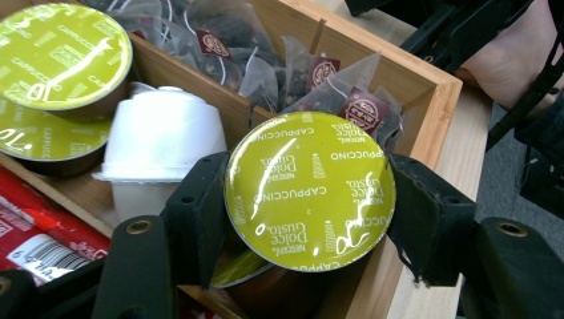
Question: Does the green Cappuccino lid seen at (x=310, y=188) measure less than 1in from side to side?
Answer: No.

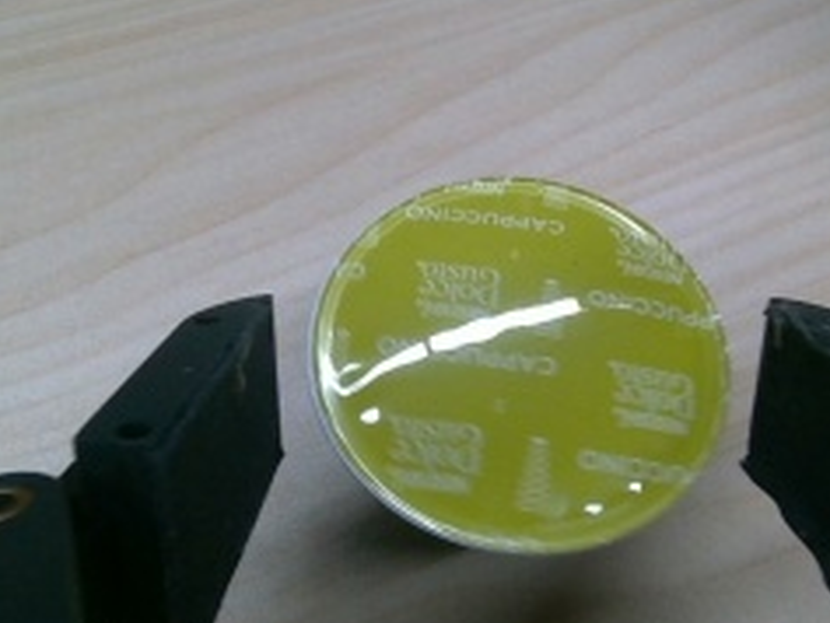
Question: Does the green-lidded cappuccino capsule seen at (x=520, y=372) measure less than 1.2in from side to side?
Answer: No.

